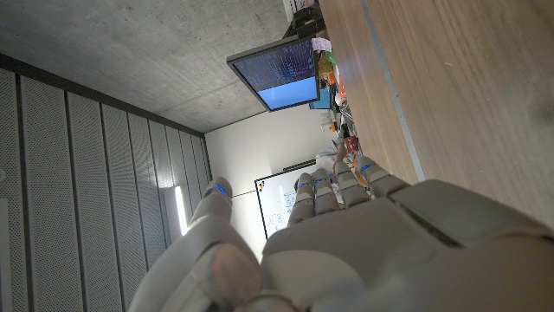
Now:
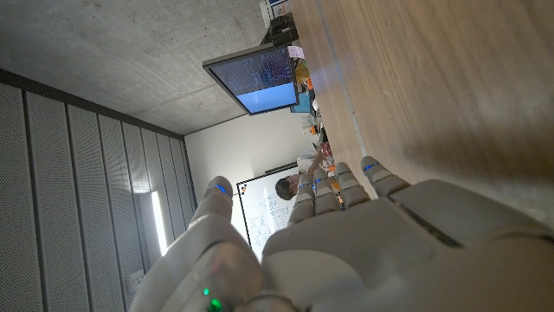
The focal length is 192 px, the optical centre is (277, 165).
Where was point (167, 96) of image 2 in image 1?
[190, 95]
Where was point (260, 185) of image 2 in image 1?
[278, 182]
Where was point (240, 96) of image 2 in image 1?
[261, 92]
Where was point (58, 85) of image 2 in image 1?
[94, 85]
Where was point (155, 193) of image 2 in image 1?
[178, 188]
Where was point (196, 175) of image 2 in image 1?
[215, 172]
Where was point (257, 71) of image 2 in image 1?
[279, 66]
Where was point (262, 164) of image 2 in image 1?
[281, 161]
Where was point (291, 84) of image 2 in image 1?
[312, 78]
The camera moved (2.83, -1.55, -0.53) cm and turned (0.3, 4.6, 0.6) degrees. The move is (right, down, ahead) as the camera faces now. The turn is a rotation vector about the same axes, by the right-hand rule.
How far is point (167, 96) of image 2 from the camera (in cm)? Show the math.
In image 1: (190, 95)
Lens distortion: small, but non-square pixels can throw off triangulation
Depth by eye ≈ 169.8 cm
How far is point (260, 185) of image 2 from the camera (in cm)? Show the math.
In image 1: (278, 182)
Lens distortion: small
Without the rotation = (278, 182) rotated by (-0.3, -4.6, -0.6) degrees = (263, 183)
Disparity in x = 263 - 260 = 3 px, too small to triangulate
Depth by eye ≈ 212.6 cm
